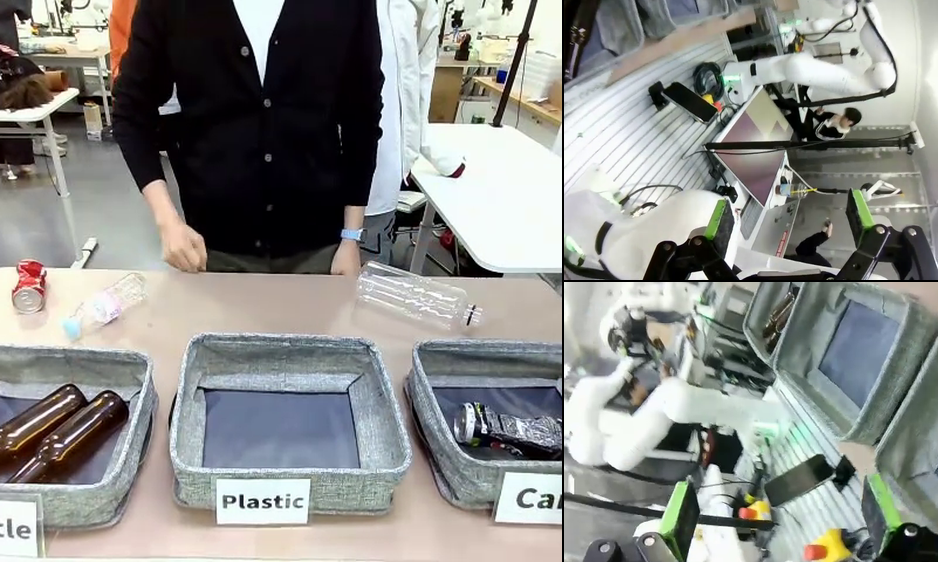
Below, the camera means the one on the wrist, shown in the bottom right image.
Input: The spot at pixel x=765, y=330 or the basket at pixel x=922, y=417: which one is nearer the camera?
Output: basket at pixel x=922, y=417
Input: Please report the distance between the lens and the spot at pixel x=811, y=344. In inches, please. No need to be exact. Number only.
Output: 25
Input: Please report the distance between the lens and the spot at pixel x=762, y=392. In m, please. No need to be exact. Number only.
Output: 2.72
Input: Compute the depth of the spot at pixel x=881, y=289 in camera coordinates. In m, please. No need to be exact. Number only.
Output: 0.37
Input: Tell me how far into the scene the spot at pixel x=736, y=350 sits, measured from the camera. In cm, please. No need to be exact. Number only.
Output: 252
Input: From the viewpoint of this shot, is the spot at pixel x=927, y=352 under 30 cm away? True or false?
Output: false
